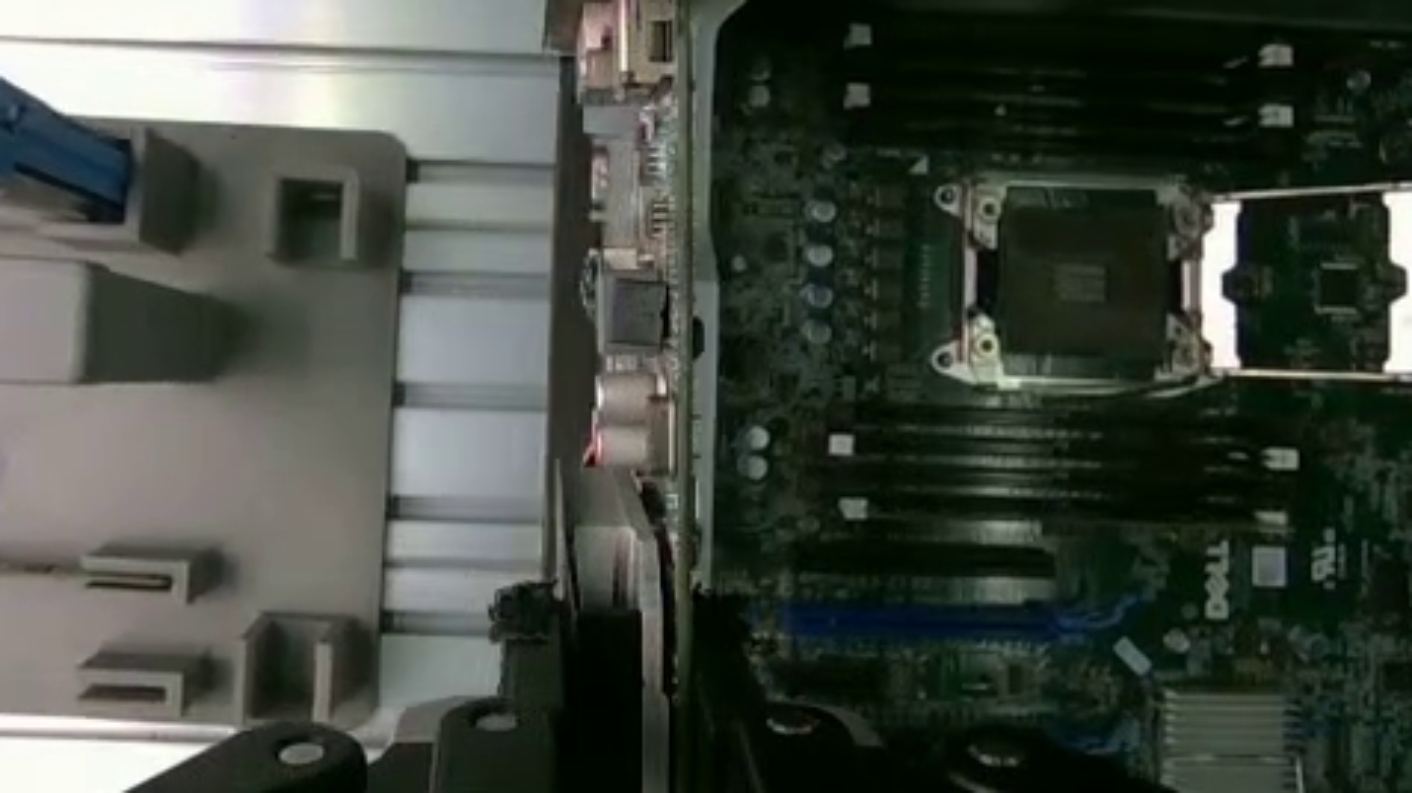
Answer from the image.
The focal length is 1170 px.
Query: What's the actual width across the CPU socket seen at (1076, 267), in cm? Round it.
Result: About 8 centimetres across.
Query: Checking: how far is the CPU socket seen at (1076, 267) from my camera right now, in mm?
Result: Depth: 401 millimetres.
